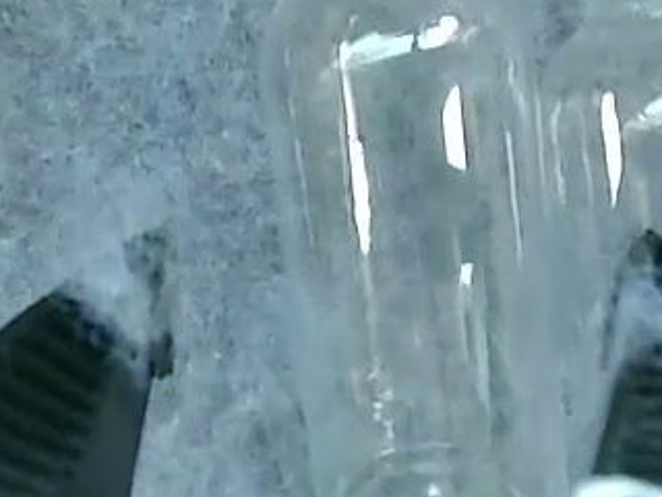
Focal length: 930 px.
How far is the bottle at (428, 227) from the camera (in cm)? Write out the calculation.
Physical span ≈ 4.4 cm
Endpoints: (285, 239), (536, 219)
Span in the image = √((536 - 285)² + (239 - 219)²) = 252 px
Depth = focal length × physical span / span in the image = 930 × 4.4 / 252 = 16.2 cm
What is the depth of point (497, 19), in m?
0.158
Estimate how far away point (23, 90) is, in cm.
16.5
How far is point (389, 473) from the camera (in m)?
0.176
